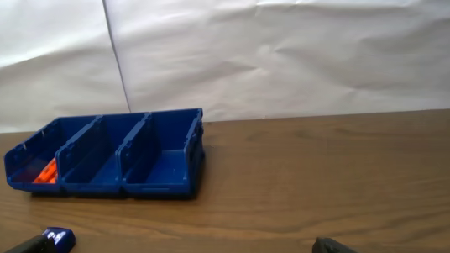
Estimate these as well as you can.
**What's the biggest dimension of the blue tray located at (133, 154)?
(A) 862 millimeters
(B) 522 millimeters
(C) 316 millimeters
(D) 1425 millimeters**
(C) 316 millimeters

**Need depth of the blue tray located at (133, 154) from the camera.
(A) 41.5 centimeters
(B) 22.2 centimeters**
(A) 41.5 centimeters

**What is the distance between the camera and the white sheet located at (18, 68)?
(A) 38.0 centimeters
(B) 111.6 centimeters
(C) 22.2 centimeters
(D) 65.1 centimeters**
(D) 65.1 centimeters

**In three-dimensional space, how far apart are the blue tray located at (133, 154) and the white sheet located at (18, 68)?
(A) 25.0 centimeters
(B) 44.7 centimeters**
(B) 44.7 centimeters

